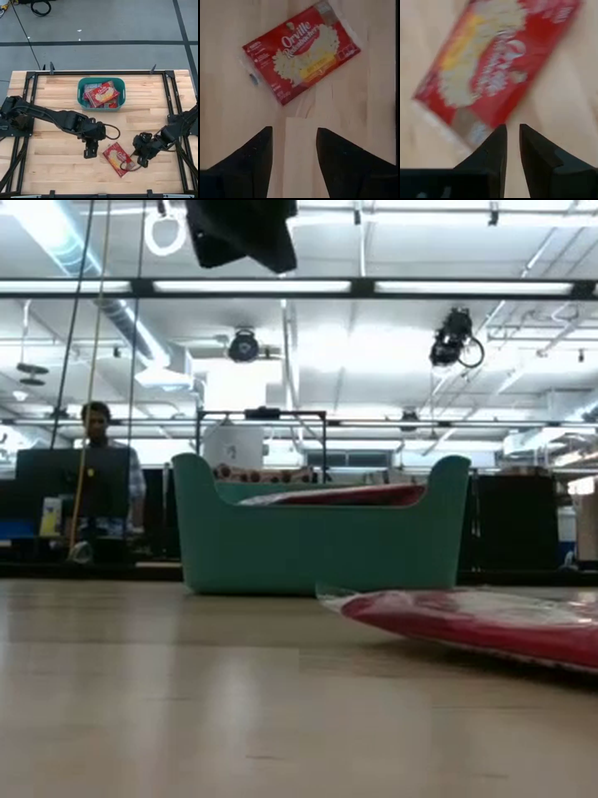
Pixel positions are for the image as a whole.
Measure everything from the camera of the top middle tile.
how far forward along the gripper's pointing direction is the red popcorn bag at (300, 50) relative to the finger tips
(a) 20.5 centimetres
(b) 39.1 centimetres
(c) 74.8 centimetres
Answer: (a)
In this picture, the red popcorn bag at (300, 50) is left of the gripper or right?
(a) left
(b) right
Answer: (b)
